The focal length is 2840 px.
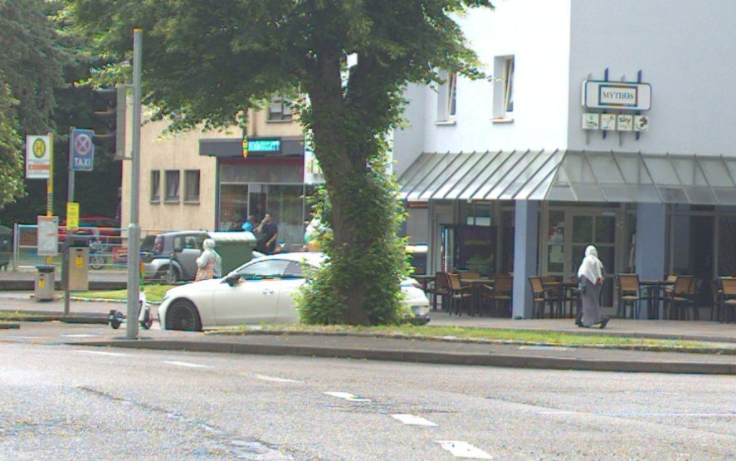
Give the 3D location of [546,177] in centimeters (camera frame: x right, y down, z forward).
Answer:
(364, -107, 5792)

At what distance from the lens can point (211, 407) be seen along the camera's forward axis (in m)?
23.0

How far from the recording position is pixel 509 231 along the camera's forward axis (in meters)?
63.3

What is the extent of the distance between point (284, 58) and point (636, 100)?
1883 centimetres

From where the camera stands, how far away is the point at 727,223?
65456 millimetres

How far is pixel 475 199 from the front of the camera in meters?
66.7

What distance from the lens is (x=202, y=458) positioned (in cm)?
1797

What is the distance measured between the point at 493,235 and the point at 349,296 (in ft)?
80.3

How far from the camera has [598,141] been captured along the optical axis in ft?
185

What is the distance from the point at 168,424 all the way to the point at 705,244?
45327 millimetres

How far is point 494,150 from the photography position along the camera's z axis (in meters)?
60.4

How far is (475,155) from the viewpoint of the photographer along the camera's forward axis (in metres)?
61.1

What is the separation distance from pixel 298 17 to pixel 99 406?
15576 millimetres

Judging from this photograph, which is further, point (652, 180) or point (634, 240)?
point (634, 240)

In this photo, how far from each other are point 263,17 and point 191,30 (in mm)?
1011

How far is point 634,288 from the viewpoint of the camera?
64.4m

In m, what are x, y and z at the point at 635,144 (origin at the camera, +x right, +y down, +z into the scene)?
(5.34, -1.70, 56.66)

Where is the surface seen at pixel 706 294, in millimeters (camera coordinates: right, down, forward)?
(6934, 1296, 58002)

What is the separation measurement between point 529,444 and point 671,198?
3754cm
